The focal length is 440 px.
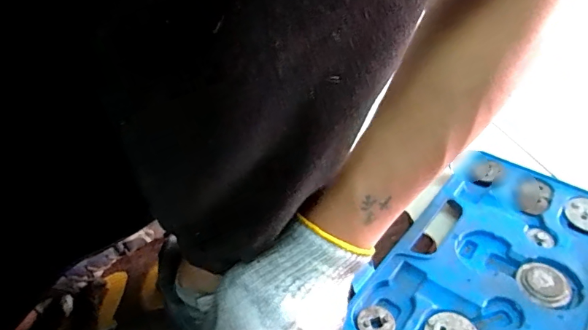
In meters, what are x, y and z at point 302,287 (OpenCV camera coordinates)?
(0.006, 0.076, 0.265)

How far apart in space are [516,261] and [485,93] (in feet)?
0.948

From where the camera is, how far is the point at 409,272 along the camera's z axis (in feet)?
1.442

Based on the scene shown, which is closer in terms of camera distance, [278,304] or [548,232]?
[278,304]

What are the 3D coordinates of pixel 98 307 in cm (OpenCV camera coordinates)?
(-20.1, 14.9, 46.4)

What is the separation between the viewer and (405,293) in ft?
1.412

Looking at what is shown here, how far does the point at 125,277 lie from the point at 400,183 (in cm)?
35.5

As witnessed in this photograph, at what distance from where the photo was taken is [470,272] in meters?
0.433

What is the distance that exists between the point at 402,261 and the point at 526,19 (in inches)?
11.20

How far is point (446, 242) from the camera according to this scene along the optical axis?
0.467 m

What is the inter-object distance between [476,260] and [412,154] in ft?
0.878

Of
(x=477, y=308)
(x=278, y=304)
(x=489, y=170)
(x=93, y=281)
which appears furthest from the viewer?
(x=489, y=170)

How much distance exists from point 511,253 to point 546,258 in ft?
0.116

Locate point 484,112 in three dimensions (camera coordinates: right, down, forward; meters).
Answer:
(0.110, -0.030, 0.245)

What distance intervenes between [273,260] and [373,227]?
66 mm

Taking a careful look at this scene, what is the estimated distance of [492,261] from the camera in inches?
18.07

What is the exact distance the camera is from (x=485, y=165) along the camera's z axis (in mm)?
579

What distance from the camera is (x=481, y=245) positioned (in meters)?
0.473

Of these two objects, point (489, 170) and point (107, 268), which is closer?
point (107, 268)

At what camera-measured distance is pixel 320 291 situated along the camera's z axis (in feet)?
0.888

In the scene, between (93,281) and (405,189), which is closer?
(405,189)

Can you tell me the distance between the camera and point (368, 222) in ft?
0.874

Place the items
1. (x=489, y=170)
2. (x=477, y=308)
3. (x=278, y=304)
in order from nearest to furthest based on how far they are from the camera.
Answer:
(x=278, y=304) < (x=477, y=308) < (x=489, y=170)
